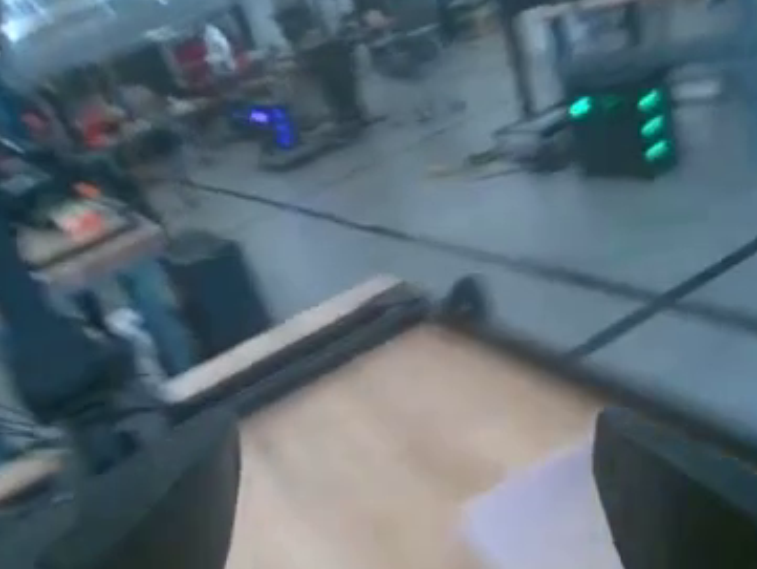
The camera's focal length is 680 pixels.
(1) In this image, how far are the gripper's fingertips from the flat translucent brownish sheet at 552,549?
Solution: 13.2 in.
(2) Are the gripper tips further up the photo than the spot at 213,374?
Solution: No.
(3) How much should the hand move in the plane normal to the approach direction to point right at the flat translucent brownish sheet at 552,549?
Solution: Right by 4.4 in, down by 7.9 in.
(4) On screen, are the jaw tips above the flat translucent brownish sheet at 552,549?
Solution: Yes.
